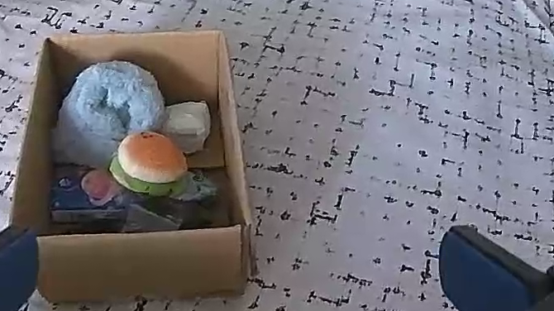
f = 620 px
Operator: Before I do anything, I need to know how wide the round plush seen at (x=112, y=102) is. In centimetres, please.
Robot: 7.6 centimetres.
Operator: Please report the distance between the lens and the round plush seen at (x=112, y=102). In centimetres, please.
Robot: 46.9 centimetres.
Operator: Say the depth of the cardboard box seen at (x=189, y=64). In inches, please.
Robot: 20.4 inches.
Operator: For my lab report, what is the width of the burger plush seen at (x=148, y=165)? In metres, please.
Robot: 0.050 metres.
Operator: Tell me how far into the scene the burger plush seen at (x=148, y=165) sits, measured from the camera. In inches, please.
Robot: 16.9 inches.
